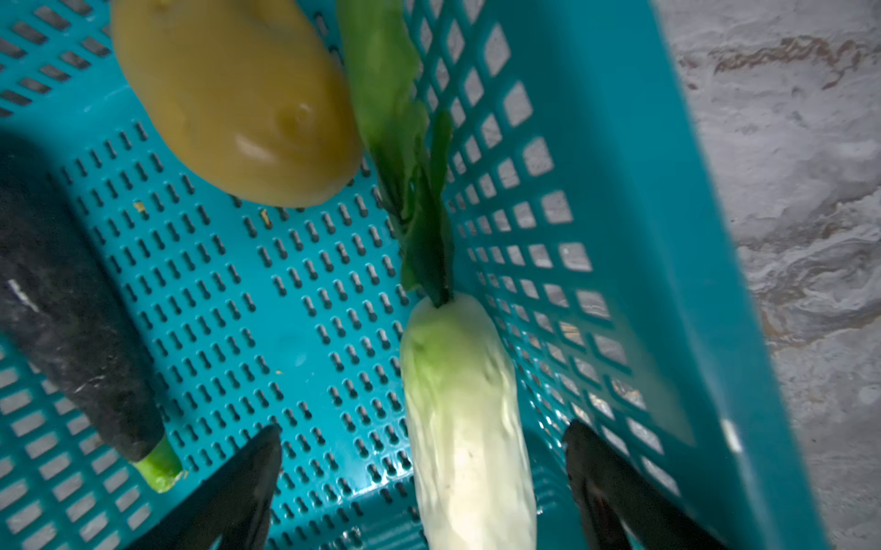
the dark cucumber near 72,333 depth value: 13.6 cm
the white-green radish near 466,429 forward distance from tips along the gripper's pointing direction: 1.7 cm
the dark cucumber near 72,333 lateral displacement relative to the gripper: left 15.5 cm
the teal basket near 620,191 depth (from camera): 4.8 cm
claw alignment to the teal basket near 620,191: right 3.2 cm and up 7.6 cm
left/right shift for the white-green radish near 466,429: right 1.7 cm
